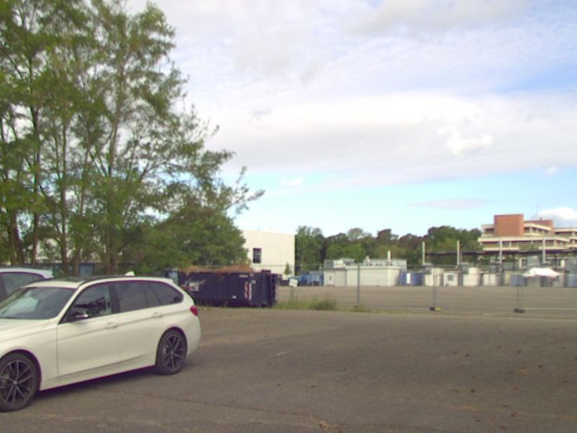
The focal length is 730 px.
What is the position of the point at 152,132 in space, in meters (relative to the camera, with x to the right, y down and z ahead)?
(-4.13, -2.44, 21.71)

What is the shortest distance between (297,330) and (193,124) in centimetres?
955

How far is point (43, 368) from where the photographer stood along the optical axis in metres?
8.21

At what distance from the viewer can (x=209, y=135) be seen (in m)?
25.9

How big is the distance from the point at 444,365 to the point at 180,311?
158 inches

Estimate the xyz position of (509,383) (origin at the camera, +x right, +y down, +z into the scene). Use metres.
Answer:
(2.83, 2.10, 9.57)

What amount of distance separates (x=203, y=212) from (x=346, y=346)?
330 inches

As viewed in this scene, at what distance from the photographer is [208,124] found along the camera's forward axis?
2509 cm

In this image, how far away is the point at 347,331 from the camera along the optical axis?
1662cm

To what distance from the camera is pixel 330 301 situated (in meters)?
32.6

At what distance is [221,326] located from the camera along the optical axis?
18.0 m

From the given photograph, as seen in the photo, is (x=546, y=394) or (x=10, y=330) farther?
(x=546, y=394)

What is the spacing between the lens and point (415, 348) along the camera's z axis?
13.1 meters

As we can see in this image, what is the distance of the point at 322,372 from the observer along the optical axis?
34.3ft

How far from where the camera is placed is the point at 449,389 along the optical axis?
9.08 m

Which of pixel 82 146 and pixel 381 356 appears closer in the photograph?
pixel 381 356

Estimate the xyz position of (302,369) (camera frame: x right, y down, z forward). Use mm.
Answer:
(184, 2216, 10758)

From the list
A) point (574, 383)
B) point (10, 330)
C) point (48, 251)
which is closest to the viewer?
point (10, 330)

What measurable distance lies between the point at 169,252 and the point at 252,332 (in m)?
8.32

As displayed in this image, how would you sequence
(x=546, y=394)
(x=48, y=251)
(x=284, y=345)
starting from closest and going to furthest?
(x=546, y=394)
(x=284, y=345)
(x=48, y=251)

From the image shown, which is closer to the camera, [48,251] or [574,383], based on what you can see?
[574,383]

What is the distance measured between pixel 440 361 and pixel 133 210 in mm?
11813

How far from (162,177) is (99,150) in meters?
2.31
